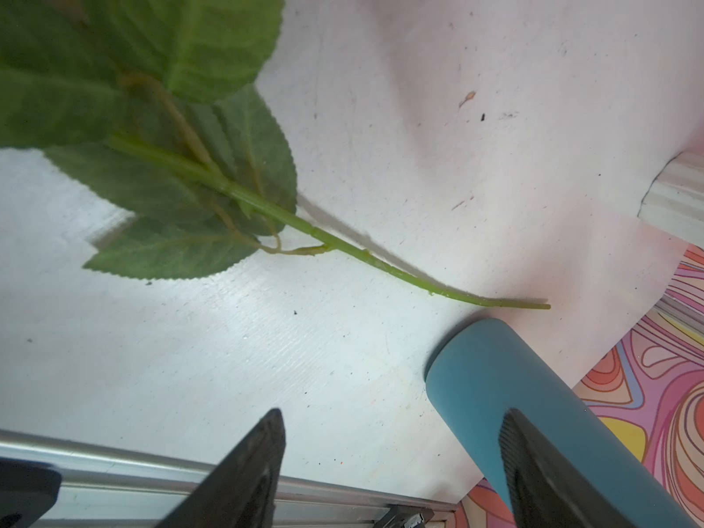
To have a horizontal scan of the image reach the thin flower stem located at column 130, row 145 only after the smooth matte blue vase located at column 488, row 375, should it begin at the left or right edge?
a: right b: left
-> a
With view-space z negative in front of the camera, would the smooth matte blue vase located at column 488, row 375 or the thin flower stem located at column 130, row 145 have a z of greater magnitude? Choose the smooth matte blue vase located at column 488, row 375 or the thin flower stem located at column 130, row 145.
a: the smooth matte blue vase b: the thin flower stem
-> a
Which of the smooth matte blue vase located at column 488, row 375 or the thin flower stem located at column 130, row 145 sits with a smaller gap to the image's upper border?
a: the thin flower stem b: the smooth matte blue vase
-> a
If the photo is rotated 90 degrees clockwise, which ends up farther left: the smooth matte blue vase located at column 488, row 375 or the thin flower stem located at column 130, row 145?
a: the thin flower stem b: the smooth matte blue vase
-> b
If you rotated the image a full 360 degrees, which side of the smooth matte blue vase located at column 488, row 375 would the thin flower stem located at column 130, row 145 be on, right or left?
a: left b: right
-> a
